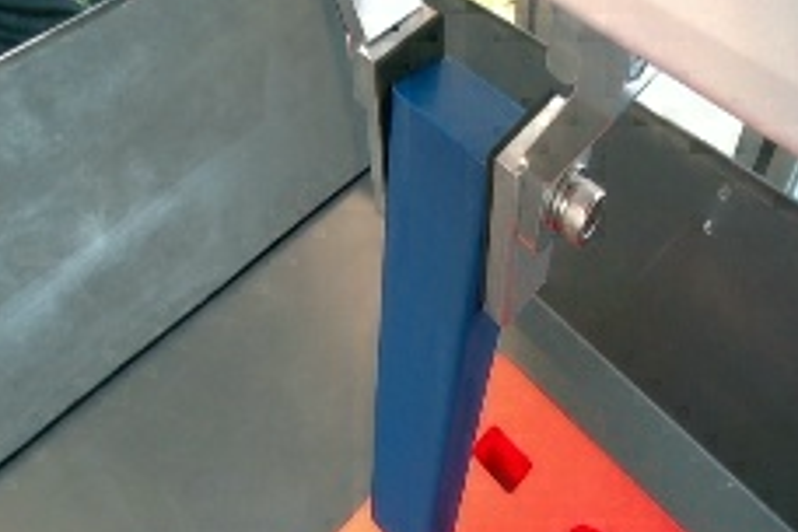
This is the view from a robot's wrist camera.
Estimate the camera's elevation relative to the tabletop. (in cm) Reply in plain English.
It's 37.5 cm up.
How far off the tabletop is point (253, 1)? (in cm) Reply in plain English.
It's 11.4 cm up.
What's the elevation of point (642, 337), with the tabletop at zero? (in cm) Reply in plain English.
It's 3.1 cm up.
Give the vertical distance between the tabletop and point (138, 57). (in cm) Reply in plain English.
Its height is 11.9 cm.
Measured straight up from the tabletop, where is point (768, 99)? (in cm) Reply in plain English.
Its height is 33.4 cm.
